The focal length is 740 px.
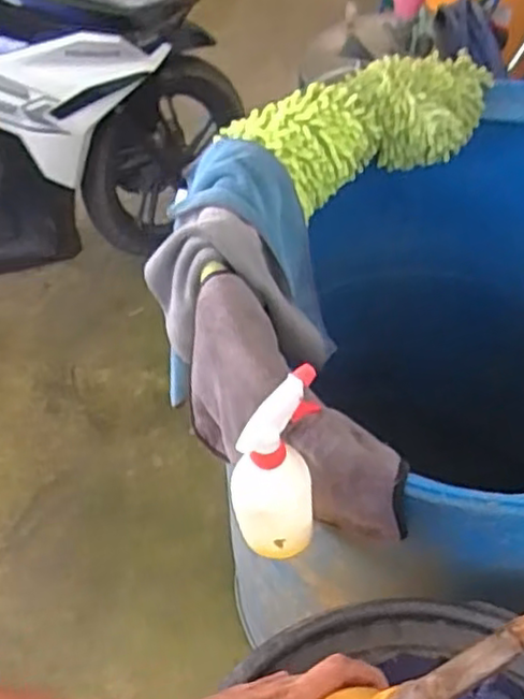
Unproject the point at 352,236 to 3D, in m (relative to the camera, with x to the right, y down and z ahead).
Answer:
(0.136, -0.167, 1.153)

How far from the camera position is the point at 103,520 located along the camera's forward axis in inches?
61.21

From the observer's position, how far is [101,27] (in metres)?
1.411

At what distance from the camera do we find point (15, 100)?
139.6 cm

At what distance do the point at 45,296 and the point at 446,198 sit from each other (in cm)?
119.2

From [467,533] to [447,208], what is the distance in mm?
575

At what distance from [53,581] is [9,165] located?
95.0 cm

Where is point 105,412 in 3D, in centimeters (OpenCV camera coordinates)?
(-35.7, 14.7, 167.5)

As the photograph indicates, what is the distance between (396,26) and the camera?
1.568m

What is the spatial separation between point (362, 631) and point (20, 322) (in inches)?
58.46

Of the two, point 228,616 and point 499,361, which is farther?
point 228,616

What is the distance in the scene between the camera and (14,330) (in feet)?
6.202

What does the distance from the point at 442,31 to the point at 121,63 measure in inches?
25.80

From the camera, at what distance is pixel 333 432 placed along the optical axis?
63.2 cm

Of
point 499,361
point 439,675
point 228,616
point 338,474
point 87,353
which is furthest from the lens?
point 87,353

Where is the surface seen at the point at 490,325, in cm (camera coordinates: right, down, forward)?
(35.9, -3.4, 119.4)

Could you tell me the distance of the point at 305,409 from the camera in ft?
2.120

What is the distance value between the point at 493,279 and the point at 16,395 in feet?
3.693

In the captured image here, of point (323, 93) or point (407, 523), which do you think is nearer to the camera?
point (407, 523)

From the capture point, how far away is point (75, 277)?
1958mm

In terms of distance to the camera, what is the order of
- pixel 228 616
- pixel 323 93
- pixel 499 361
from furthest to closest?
1. pixel 228 616
2. pixel 499 361
3. pixel 323 93

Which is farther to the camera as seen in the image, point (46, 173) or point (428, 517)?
point (46, 173)

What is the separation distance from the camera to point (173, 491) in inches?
62.33
